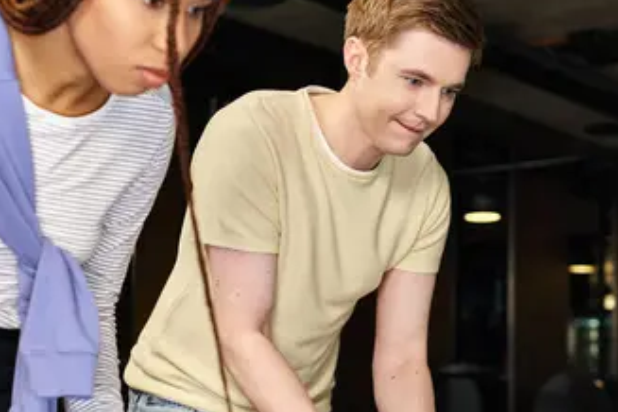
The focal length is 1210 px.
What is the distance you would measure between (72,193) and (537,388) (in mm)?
3436

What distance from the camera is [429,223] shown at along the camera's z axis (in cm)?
211

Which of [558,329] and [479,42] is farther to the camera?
[558,329]

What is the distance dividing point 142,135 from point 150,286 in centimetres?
64

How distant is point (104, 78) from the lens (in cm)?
161

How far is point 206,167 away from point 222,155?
3cm

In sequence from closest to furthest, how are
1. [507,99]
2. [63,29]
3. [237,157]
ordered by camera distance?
[63,29]
[237,157]
[507,99]

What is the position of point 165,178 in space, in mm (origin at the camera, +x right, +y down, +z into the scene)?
(-216, -41, 1823)

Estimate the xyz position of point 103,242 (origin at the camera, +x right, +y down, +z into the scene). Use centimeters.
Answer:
(-29, 5, 173)

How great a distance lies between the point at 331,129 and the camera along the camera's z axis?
2074 millimetres

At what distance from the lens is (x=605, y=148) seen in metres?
4.99

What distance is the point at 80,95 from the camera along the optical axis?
162 centimetres

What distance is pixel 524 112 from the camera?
181 inches

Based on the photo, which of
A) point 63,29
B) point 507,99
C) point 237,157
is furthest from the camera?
point 507,99

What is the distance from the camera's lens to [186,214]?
6.32ft

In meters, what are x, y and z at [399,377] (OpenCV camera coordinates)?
(0.15, 0.29, 2.03)

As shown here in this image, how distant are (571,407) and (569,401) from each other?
2cm

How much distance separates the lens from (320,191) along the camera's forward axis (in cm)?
203

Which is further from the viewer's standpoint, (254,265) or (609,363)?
(609,363)

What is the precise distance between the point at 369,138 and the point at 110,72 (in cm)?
59

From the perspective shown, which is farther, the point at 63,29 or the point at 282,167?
the point at 282,167

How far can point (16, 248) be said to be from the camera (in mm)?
1620

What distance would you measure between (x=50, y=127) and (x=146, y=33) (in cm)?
18
